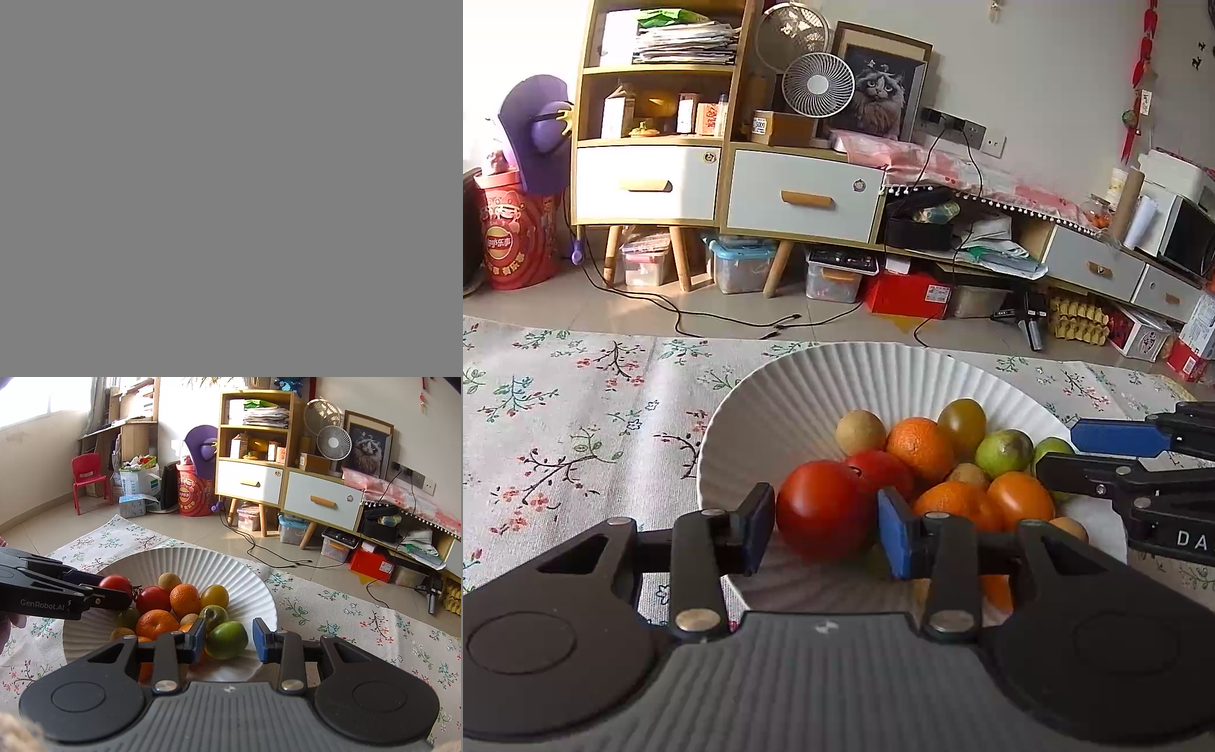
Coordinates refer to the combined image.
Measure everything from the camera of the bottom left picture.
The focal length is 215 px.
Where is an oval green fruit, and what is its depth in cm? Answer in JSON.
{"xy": [227, 640], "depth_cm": 15.6}
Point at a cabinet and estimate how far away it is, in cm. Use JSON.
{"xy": [259, 472], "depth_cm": 98.2}
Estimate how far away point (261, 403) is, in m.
0.777
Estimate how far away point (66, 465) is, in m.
1.636
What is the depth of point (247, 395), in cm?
80.8
